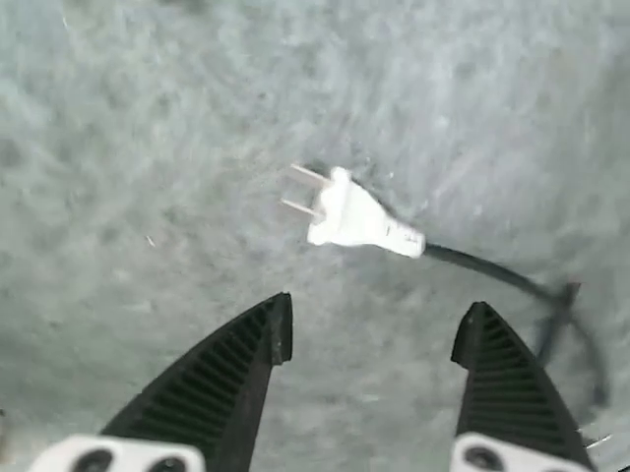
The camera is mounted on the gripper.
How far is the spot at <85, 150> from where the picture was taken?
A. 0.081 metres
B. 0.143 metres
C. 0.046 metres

B

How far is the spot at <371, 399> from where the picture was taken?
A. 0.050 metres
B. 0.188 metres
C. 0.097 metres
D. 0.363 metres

B

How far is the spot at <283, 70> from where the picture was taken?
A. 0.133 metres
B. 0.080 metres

A

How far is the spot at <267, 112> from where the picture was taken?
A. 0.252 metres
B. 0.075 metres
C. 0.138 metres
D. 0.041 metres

C

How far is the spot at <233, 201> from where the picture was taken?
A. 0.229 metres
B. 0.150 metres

B

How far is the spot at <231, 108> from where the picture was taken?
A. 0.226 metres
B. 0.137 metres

B

